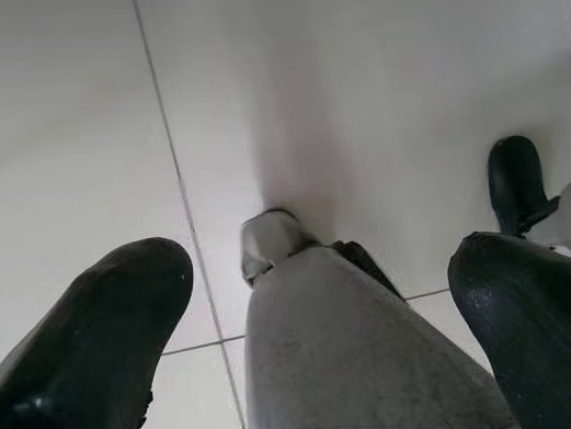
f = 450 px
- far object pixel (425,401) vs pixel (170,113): Pixel (170,113)
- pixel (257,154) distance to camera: 61.0 cm
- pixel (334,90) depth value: 60.2 cm
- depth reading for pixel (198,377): 63.4 cm
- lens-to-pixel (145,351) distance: 7.9 cm
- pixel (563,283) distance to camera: 6.9 cm
